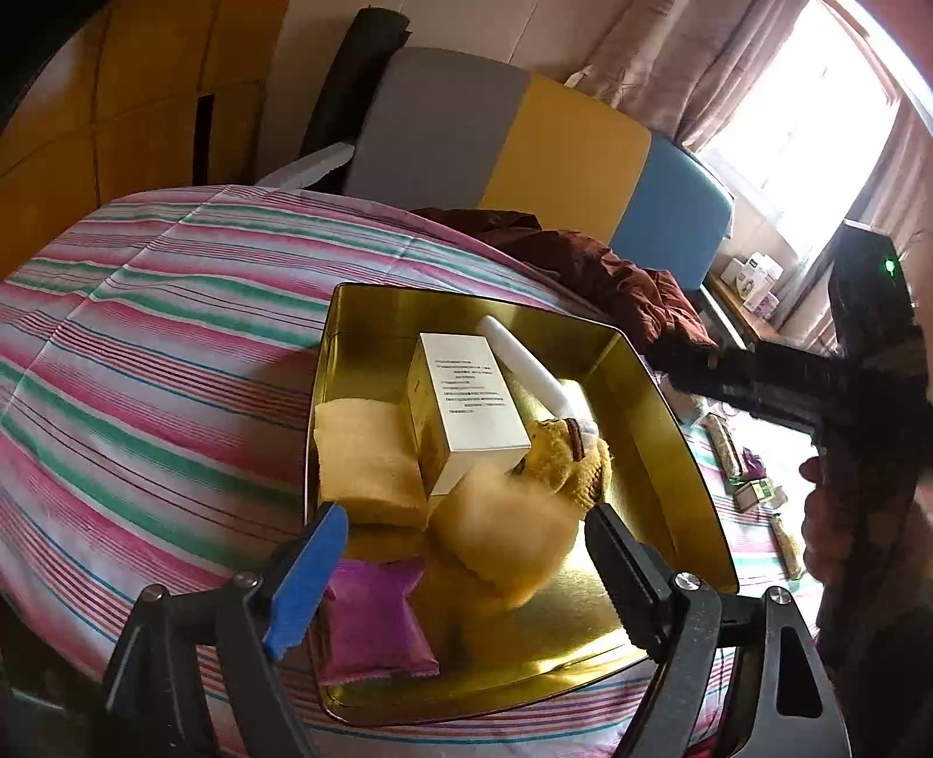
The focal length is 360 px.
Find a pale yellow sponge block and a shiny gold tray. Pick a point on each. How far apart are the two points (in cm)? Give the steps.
Pale yellow sponge block: pixel (367, 456), depth ≈ 18.3 cm
Shiny gold tray: pixel (546, 648), depth ≈ 18.0 cm
Difference across the image ≈ 15.8 cm
Depth difference = 18.3 − 18.0 = 0.3 cm
Total distance = √(difference across the image² + depth difference²) = √(15.8² + 0.3²) = 15.8 cm
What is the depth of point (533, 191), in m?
0.813
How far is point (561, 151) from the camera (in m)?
0.740
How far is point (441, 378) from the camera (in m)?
0.215
